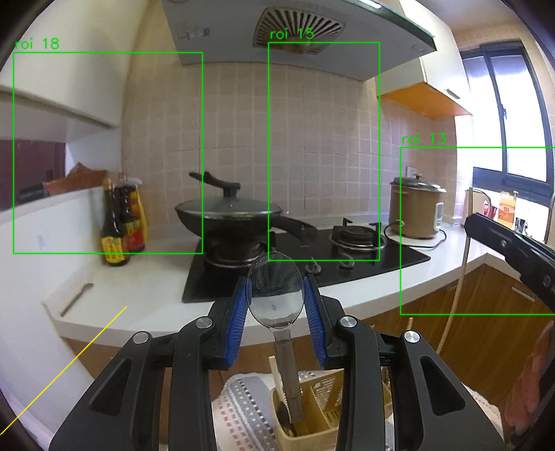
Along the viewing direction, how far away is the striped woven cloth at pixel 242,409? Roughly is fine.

26 cm

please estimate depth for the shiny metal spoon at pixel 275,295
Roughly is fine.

12 cm

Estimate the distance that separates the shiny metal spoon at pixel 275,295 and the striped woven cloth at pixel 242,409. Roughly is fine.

31 cm

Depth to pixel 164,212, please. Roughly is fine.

81 cm

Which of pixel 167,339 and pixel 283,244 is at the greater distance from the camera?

pixel 283,244

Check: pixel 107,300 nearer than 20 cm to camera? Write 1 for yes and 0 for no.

0

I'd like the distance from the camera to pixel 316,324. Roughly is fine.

8 cm

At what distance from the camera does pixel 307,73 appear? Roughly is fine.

79 cm

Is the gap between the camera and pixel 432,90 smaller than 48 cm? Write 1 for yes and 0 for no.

0

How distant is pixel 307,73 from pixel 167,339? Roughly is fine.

106 cm

